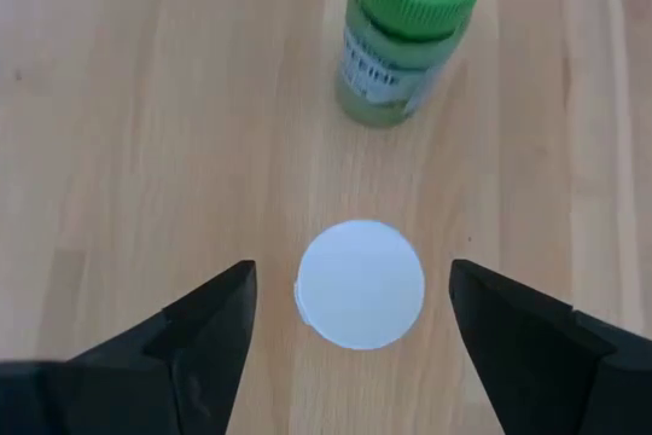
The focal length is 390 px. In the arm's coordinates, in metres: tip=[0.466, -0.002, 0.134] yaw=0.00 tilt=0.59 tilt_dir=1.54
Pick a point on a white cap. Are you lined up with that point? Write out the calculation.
White cap: pixel (361, 276)
Going straight down, the gripper lands at: (350, 289)
Gap right in the image ≈ 0.004 m
Gap up in the image ≈ 0.004 m
Image right, in the arm's axes = (cos(yaw), sin(yaw)) = (cos(0.00), sin(0.00)) = (1.000, 0.000)
Image up, in the arm's axes = (-sin(yaw), cos(yaw)) = (0.000, 1.000)
Move = gap right × image right + gap up × image up = 0.004 × (1.000, 0.000) + 0.004 × (0.000, 1.000) = (0.004, 0.004) m
Target = tip + move = (0.466, -0.002) + (0.004, 0.004) = (0.470, 0.002) m
Length of the move = √(0.004² + 0.004²) = 0.006 m
Lined up (within 0.02 m)? 0.006 < 0.02, so yes
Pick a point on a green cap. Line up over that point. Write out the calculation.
Green cap: pixel (420, 18)
Going straight down, the gripper lands at: (350, 289)
Gap right in the image ≈ 0.024 m
Gap up in the image ≈ 0.094 m
Image right, in the arm's axes = (cos(yaw), sin(yaw)) = (cos(0.00), sin(0.00)) = (1.000, 0.000)
Image up, in the arm's axes = (-sin(yaw), cos(yaw)) = (0.000, 1.000)
Move = gap right × image right + gap up × image up = 0.024 × (1.000, 0.000) + 0.094 × (0.000, 1.000) = (0.024, 0.094) m
Target = tip + move = (0.466, -0.002) + (0.024, 0.094) = (0.490, 0.092) m
Length of the move = √(0.024² + 0.094²) = 0.097 m
Lined up to begin with (within 0.02 m)? 0.097 ≥ 0.02, so no
